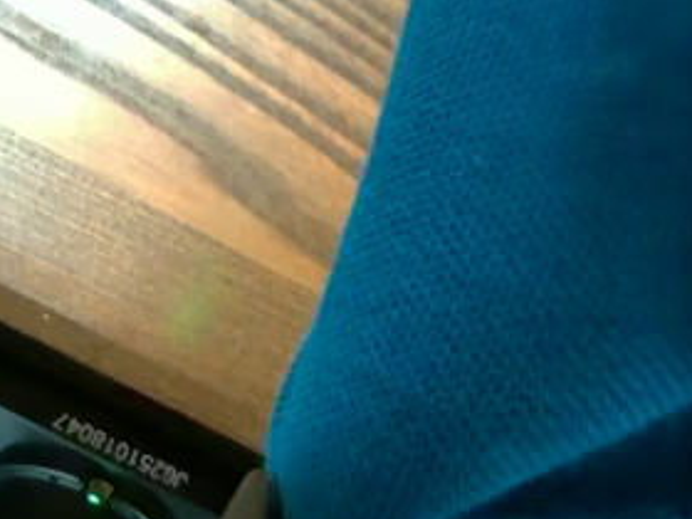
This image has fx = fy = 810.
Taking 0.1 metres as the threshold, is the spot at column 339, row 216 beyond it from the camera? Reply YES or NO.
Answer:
YES
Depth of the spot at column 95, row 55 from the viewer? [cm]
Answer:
roughly 17.4 centimetres
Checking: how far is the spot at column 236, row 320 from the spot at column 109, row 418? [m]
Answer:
roughly 0.063 metres
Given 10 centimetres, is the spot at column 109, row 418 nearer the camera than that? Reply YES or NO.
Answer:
NO
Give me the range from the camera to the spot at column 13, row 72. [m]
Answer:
roughly 0.182 metres
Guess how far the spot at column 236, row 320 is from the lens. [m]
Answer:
roughly 0.224 metres
